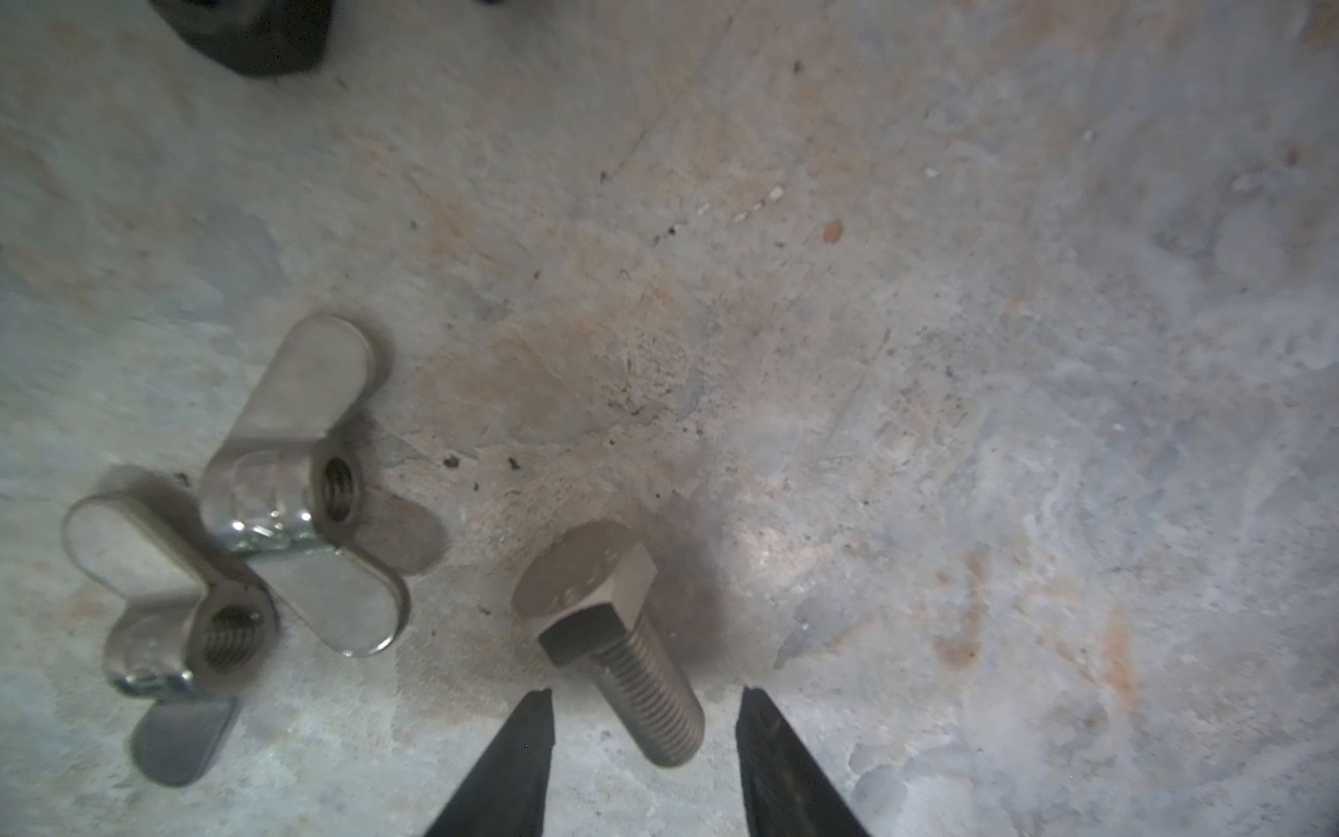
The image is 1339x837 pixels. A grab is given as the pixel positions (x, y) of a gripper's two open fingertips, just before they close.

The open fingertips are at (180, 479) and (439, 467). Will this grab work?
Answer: Yes

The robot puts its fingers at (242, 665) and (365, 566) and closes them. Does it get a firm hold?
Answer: No

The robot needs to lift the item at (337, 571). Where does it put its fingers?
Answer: [[195, 503], [432, 472]]

